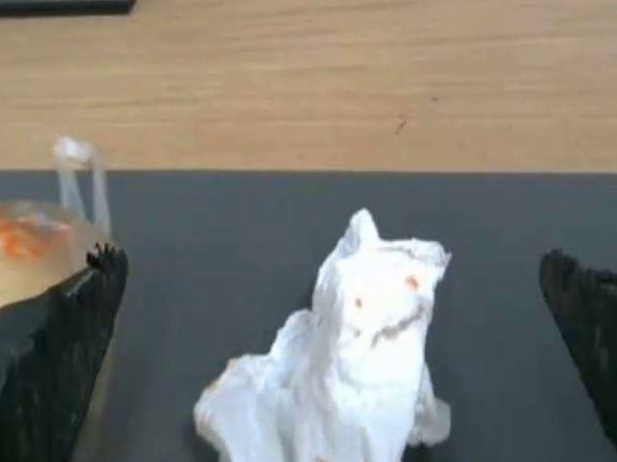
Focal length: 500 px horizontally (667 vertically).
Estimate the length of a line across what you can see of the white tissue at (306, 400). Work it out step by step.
Actual size ≈ 6.6 cm
Opposite edges: (199, 400), (437, 400)
Size in the image = 437 - 199 = 238 px
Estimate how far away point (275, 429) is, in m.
0.125
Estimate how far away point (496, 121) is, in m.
0.254
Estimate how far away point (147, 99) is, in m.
0.261
